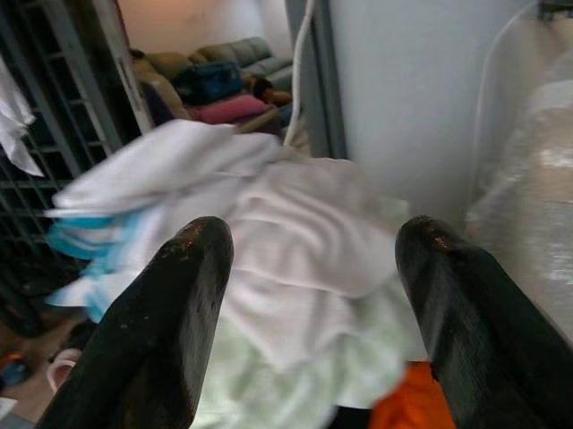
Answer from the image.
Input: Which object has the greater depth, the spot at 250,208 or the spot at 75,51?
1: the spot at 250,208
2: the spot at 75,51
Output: 2
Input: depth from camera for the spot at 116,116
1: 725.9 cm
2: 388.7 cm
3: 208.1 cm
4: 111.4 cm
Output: 4
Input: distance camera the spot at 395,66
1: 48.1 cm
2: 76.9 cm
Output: 2
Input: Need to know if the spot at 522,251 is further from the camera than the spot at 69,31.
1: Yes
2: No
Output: 2
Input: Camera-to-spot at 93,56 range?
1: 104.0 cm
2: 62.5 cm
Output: 1
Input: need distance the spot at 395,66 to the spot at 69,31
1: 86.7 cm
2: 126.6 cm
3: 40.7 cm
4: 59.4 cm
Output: 1
